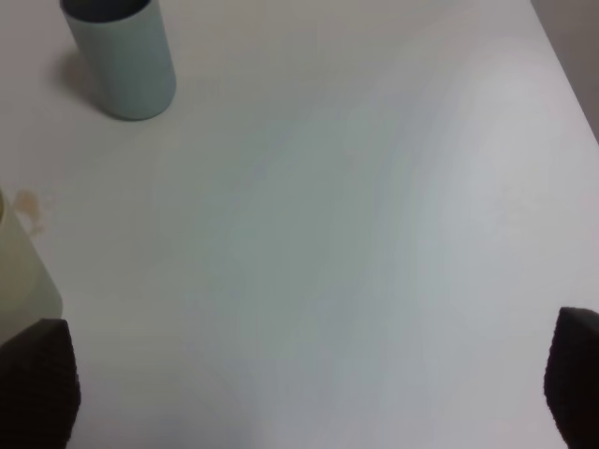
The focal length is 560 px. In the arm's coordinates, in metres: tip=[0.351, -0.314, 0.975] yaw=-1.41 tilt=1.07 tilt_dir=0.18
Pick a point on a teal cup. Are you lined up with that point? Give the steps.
Teal cup: pixel (119, 35)
Going straight down, the gripper lands: below the picture
Offset right in the picture ≈ -0.128 m
Offset up in the picture ≈ 0.296 m
Picture right, in the arm's axes = (cos(yaw), sin(yaw)) = (cos(-1.41), sin(-1.41)) = (0.160, -0.987)
Picture up, in the arm's axes = (-sin(yaw), cos(yaw)) = (0.987, 0.160)
Move = offset right × picture right + offset up × picture up = -0.128 × (0.160, -0.987) + 0.296 × (0.987, 0.160) = (0.272, 0.174) m
Target = tip + move = (0.351, -0.314) + (0.272, 0.174) = (0.623, -0.140) m
Length of the move = √(0.272² + 0.174²) = 0.323 m
Lined up (within 0.02 m)? 0.323 ≥ 0.02, so no
